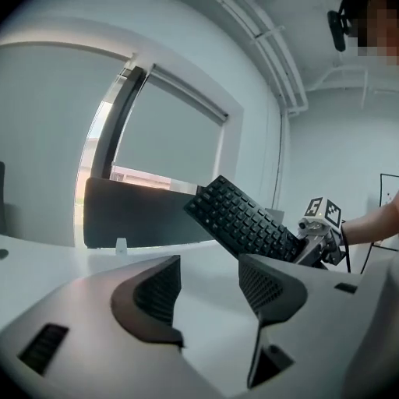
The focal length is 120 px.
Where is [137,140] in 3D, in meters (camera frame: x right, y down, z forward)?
(-0.333, -0.311, 0.556)

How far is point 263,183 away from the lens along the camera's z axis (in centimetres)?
114.8

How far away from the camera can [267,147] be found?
3.673ft

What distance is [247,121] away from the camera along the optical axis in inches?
32.10

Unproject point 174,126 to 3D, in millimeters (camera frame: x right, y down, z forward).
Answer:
(-159, -455, 664)

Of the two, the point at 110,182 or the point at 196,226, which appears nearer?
the point at 110,182

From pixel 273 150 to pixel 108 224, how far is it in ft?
5.604

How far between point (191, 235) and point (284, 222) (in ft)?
5.579

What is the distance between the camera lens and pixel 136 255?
0.378 metres

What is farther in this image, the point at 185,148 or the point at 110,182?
the point at 185,148

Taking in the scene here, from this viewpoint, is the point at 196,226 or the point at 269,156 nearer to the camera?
the point at 196,226

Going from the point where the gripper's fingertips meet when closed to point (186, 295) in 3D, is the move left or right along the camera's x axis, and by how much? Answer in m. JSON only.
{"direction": "left", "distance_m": 0.054}

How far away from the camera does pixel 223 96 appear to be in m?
0.681

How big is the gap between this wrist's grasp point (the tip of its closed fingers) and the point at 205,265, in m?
0.357

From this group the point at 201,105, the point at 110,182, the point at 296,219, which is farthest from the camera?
the point at 296,219

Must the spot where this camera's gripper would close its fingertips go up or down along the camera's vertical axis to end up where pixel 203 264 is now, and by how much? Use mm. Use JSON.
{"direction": "down", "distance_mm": 194}

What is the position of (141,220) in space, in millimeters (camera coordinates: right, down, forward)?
(-207, 76, 398)

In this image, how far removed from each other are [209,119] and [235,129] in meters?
0.222

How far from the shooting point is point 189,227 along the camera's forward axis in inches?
20.56

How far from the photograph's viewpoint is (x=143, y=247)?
416mm

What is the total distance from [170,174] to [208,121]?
1.700ft

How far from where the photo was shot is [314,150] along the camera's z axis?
125.6 centimetres

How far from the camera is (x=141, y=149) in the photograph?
578 millimetres

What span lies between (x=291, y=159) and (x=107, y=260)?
2314 millimetres

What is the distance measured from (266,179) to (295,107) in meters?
1.438

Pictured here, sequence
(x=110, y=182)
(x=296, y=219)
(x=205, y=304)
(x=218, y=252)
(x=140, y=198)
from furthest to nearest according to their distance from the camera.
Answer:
(x=296, y=219) → (x=218, y=252) → (x=140, y=198) → (x=110, y=182) → (x=205, y=304)

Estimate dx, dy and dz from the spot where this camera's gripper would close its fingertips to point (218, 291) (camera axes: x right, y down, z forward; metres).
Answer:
(0.031, 0.207, 0.172)
